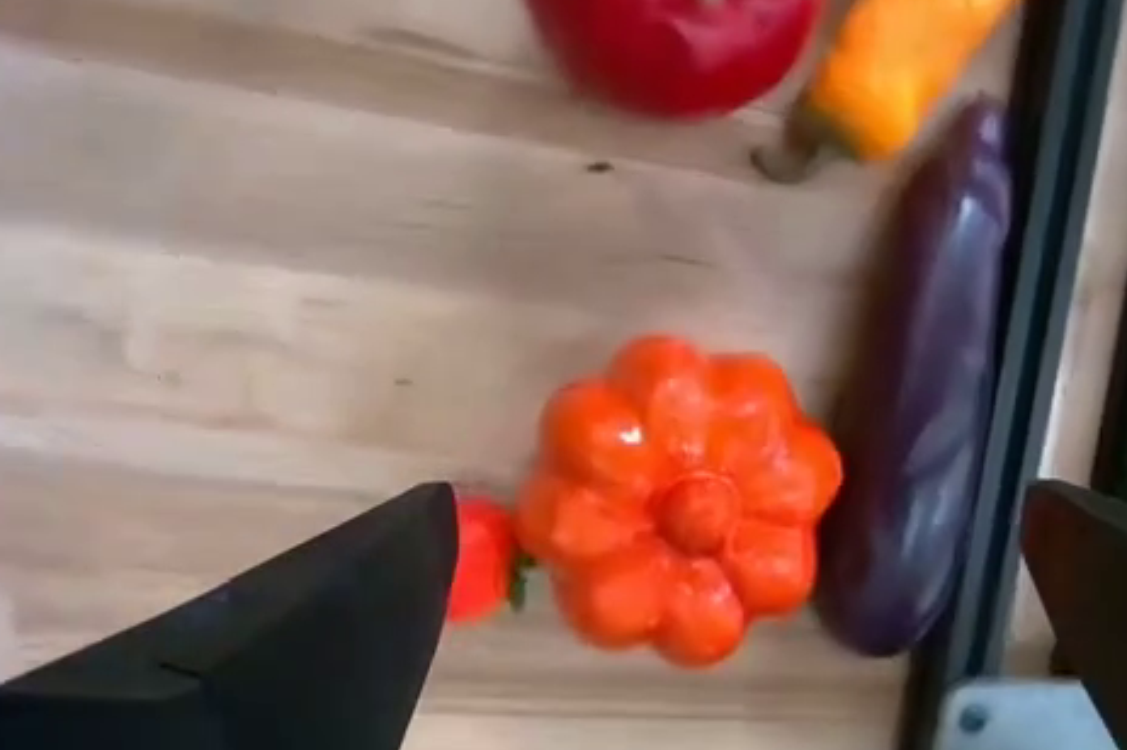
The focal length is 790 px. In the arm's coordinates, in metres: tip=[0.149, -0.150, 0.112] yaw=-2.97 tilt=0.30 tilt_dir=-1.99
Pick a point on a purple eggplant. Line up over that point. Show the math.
Purple eggplant: pixel (921, 379)
Spot straight below the gripper: (672, 426)
Gap right in the picture ≈ 0.073 m
Gap up in the picture ≈ 0.008 m
Picture right, in the arm's axes = (cos(yaw), sin(yaw)) = (cos(-2.97), sin(-2.97)) = (-0.985, -0.171)
Picture up, in the arm's axes = (-sin(yaw), cos(yaw)) = (0.171, -0.985)
Move = gap right * picture right + gap up * picture up = 0.073 * (-0.985, -0.171) + 0.008 * (0.171, -0.985) = (-0.071, -0.020) m
Target = tip + move = (0.149, -0.150) + (-0.071, -0.020) = (0.078, -0.170) m
Distance to move = sqrt((-0.071)^2 + (-0.020)^2) = 0.074 m
Lined up to begin with (within 0.02 m)? 0.074 >= 0.02, so no
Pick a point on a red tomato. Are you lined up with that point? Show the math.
Red tomato: pixel (671, 13)
Spot straight below the gripper: (672, 426)
Gap right in the picture ≈ -0.001 m
Gap up in the picture ≈ 0.090 m
Picture right, in the arm's axes = (cos(yaw), sin(yaw)) = (cos(-2.97), sin(-2.97)) = (-0.985, -0.171)
Picture up, in the arm's axes = (-sin(yaw), cos(yaw)) = (0.171, -0.985)
Move = gap right * picture right + gap up * picture up = -0.001 * (-0.985, -0.171) + 0.090 * (0.171, -0.985) = (0.016, -0.088) m
Target = tip + move = (0.149, -0.150) + (0.016, -0.088) = (0.165, -0.238) m
Distance to move = sqrt(0.016^2 + (-0.088)^2) = 0.089 m
Lined up (within 0.02 m)? 0.089 >= 0.02, so no
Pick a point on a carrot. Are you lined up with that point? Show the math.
Carrot: pixel (909, 40)
Spot straight below the gripper: (672, 426)
Gap right in the picture ≈ 0.067 m
Gap up in the picture ≈ 0.097 m
Picture right, in the arm's axes = (cos(yaw), sin(yaw)) = (cos(-2.97), sin(-2.97)) = (-0.985, -0.171)
Picture up, in the arm's axes = (-sin(yaw), cos(yaw)) = (0.171, -0.985)
Move = gap right * picture right + gap up * picture up = 0.067 * (-0.985, -0.171) + 0.097 * (0.171, -0.985) = (-0.049, -0.107) m
Target = tip + move = (0.149, -0.150) + (-0.049, -0.107) = (0.100, -0.257) m
Distance to move = sqrt((-0.049)^2 + (-0.107)^2) = 0.118 m
Lined up (within 0.02 m)? 0.118 >= 0.02, so no
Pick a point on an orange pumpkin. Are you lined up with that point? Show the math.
Orange pumpkin: pixel (686, 501)
Spot straight below the gripper: (672, 426)
Gap right in the picture ≈ 0.002 m
Gap up in the picture ≈ -0.016 m
Picture right, in the arm's axes = (cos(yaw), sin(yaw)) = (cos(-2.97), sin(-2.97)) = (-0.985, -0.171)
Picture up, in the arm's axes = (-sin(yaw), cos(yaw)) = (0.171, -0.985)
Move = gap right * picture right + gap up * picture up = 0.002 * (-0.985, -0.171) + (-0.016) * (0.171, -0.985) = (-0.005, 0.015) m
Target = tip + move = (0.149, -0.150) + (-0.005, 0.015) = (0.144, -0.135) m
Distance to move = sqrt((-0.005)^2 + 0.015^2) = 0.016 m
Lined up (within 0.02 m)? 0.016 < 0.02, so yes
